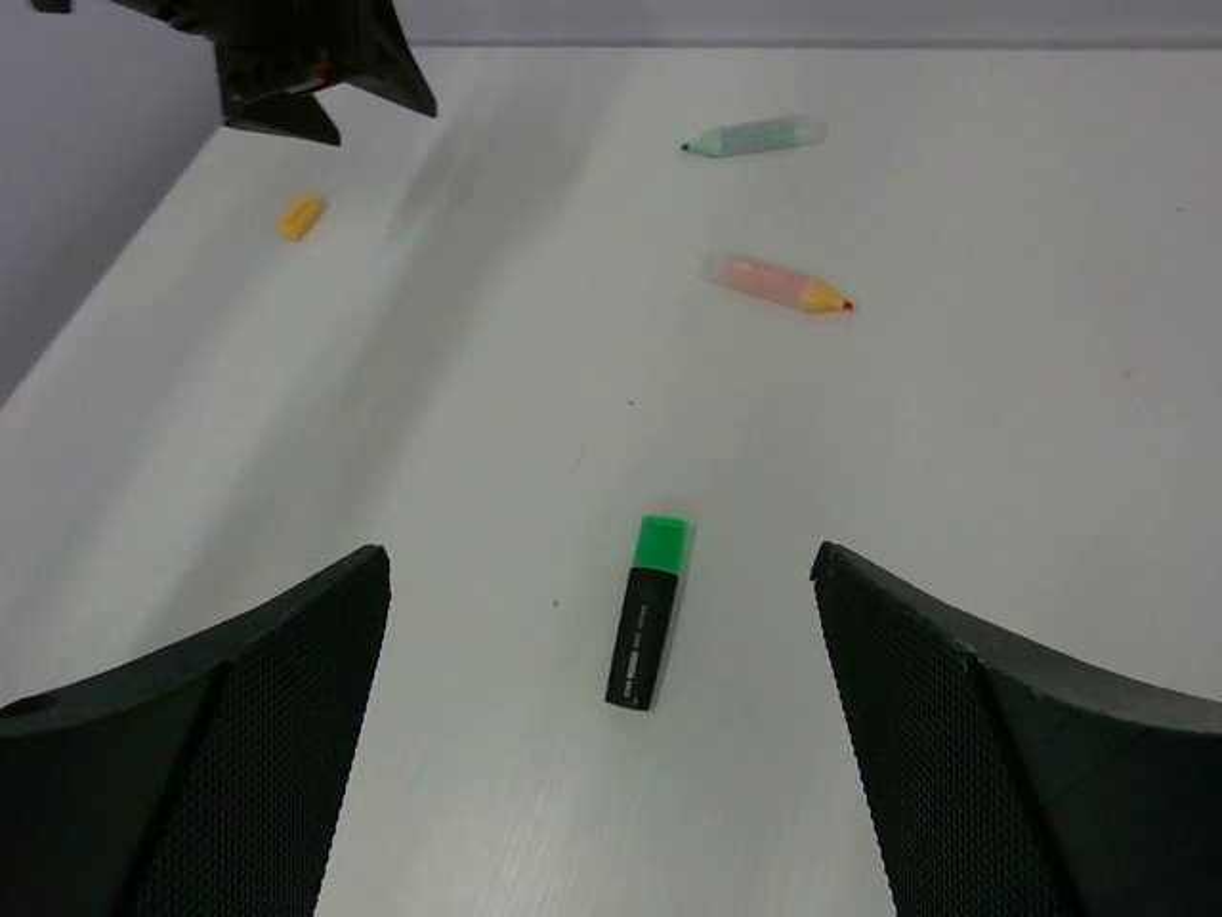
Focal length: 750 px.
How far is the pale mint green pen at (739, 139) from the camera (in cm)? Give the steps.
Physical span: about 10.7 cm
Edges: (682, 148), (825, 126)
Span in pixels = sqrt((825 - 682)^2 + (148 - 126)^2) = 145 px
Depth = focal length * physical span / span in pixels = 750 * 10.7 / 145 = 55.3 cm
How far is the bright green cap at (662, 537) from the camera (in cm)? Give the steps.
Physical span: about 2.8 cm
Edges: (657, 568), (666, 519)
Span in pixels = sqrt((666 - 657)^2 + (568 - 519)^2) = 50 px
Depth = focal length * physical span / span in pixels = 750 * 2.8 / 50 = 42.0 cm
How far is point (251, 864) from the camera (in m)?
0.093
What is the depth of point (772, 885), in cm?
34.0
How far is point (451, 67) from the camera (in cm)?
70.9
